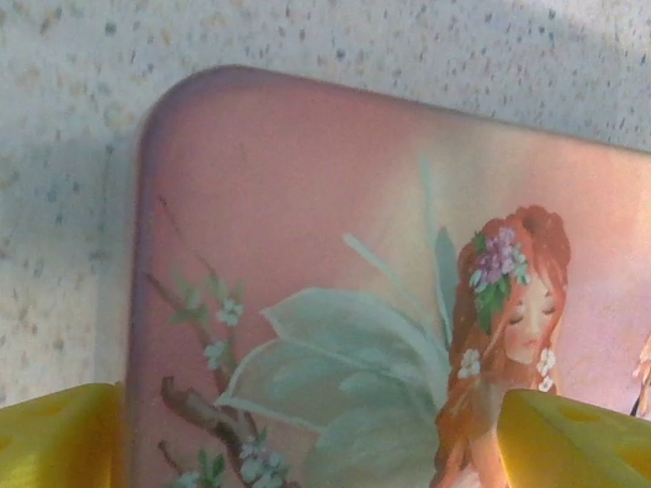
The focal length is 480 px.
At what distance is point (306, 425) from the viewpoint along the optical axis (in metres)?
0.078

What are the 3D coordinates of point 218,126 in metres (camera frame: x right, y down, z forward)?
(-0.016, -0.017, 0.069)

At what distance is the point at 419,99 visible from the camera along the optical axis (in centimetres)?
18.3

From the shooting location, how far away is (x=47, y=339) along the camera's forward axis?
13.2cm

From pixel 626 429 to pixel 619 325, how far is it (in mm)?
49

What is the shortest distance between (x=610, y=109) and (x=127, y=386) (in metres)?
0.256

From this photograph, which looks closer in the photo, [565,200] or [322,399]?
[322,399]

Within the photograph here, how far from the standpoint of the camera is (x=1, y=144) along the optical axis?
121 mm

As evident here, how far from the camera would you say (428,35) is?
7.14 inches

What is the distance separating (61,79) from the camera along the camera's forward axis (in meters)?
0.125

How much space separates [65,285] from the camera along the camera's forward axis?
5.23 inches

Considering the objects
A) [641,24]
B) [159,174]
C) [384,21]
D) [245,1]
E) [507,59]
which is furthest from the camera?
[641,24]

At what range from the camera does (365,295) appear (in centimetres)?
8.2

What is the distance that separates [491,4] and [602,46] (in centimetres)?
7.4

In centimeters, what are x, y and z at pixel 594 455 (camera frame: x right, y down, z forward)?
(3.7, 2.9, 6.7)

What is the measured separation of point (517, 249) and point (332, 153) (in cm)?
4.5

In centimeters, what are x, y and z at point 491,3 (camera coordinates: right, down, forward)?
(6.7, -9.7, 19.4)

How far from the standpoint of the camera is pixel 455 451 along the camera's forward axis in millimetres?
93

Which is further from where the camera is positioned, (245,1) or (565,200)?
(245,1)

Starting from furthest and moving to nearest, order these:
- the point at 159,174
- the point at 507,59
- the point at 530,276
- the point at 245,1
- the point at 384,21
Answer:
the point at 507,59
the point at 384,21
the point at 245,1
the point at 530,276
the point at 159,174

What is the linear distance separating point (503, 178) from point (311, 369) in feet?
0.171

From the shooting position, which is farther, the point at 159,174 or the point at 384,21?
the point at 384,21

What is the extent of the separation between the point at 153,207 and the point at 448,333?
0.057 meters
